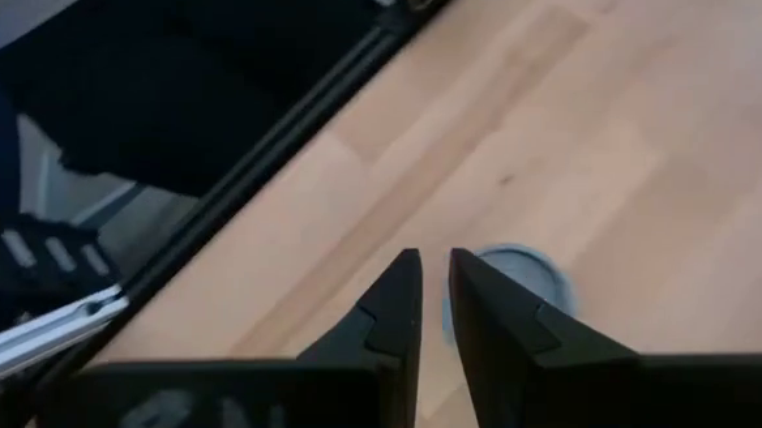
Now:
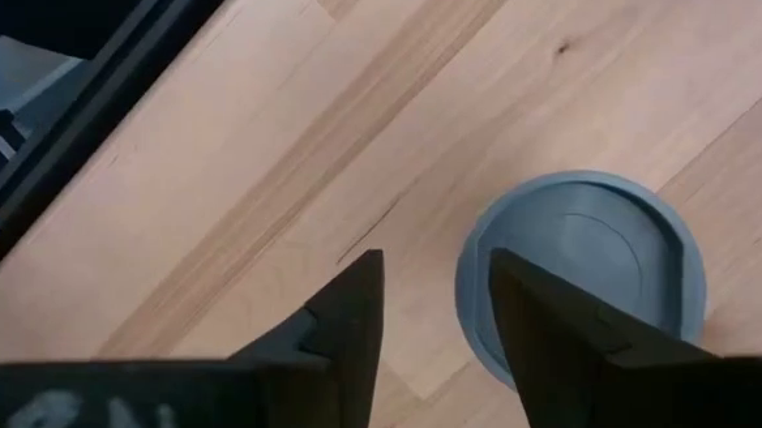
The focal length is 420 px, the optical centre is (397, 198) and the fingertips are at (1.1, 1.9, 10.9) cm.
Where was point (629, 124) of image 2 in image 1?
[545, 226]
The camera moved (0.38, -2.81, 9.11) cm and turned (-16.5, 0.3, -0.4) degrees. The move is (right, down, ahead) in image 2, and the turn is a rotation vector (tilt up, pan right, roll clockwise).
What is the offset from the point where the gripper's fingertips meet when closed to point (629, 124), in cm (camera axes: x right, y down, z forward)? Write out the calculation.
In image 1: (545, 226)
Lens distortion: small
Corrected for the turn = (545, 226) rotated by (16.5, -0.3, 0.4) degrees = (546, 105)
Shift in x = 546 - 629 = -83 px
Pixels from centre = 546 - 397 = 149 px
Depth = (focal length * move right - pixels from centre * move ahead) / shift = (420 * 0.38 - 149 * 9.11) / (-83) = (159.6 - 1357.39) / (-83) = -1197.79 / (-83) = 14.4 cm
Right of the camera = (x - centre x) * depth / focal length = (629 - 397) * 14.4 / 420 = 8.0 cm
Down from the camera = (y - centre y) * depth / focal length = (124 - 198) * 14.4 / 420 = -2.5 cm
From the fingertips = (right, down, depth) - fingertips = (8.0, -2.5, 14.4) - (1.1, 1.9, 10.9) = (6.9, -4.4, 3.5) cm
Between the fingers? no
